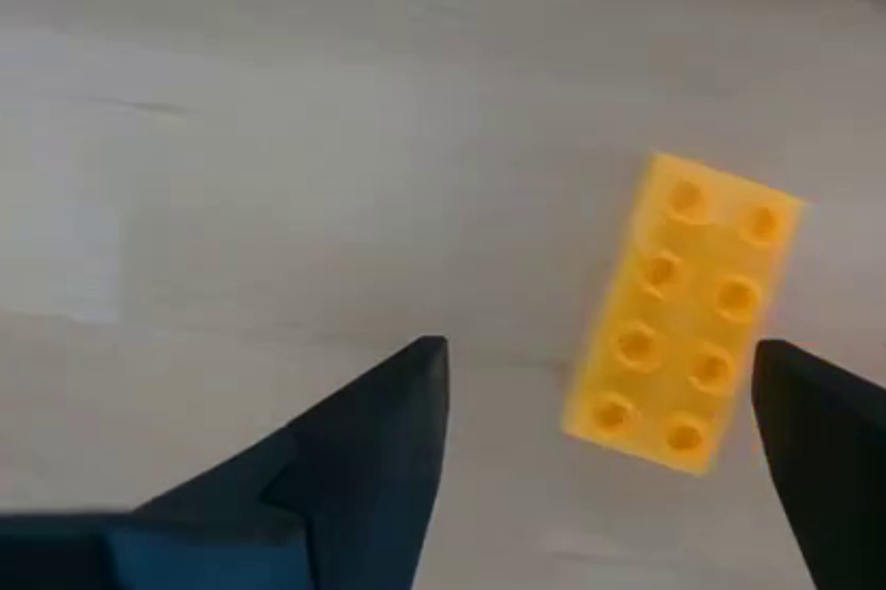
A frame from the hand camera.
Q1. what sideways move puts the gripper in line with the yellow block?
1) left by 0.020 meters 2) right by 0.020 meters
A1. 2

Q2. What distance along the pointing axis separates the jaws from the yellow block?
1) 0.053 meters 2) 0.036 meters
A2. 2

